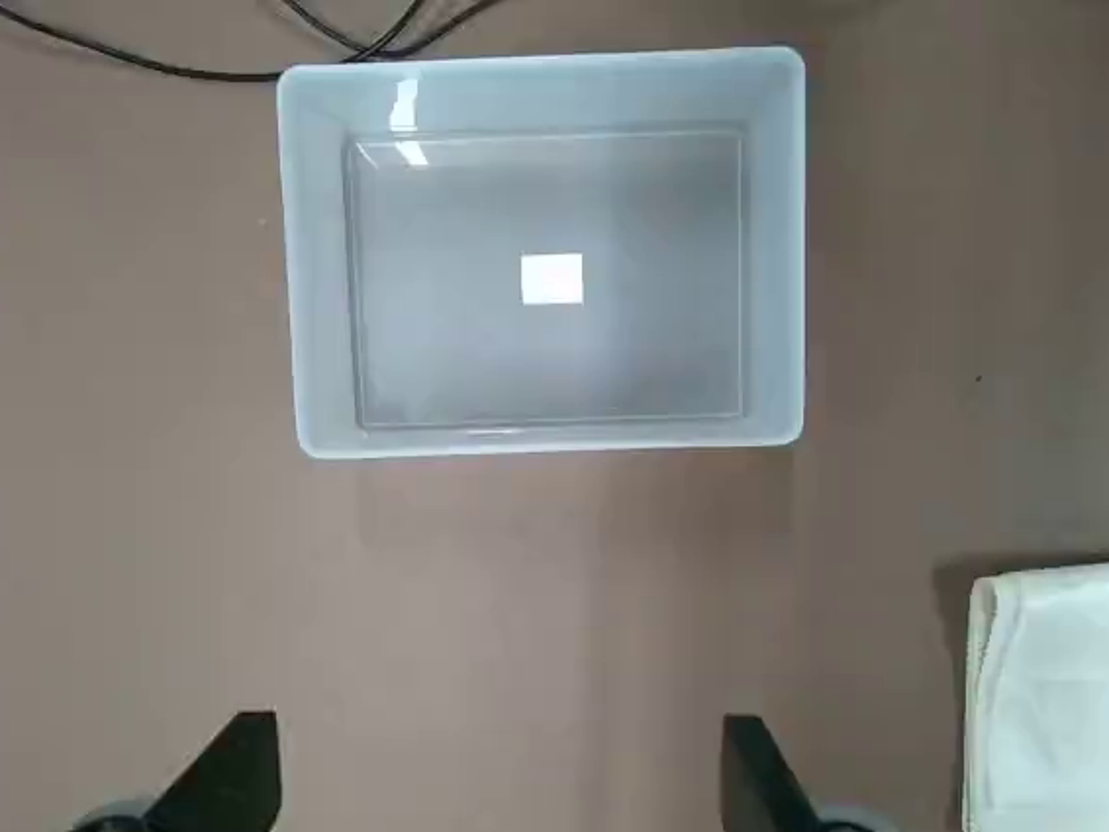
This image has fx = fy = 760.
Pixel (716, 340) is 0.0 cm above the table.
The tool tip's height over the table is 43.2 cm.
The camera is 58.2 cm above the table.
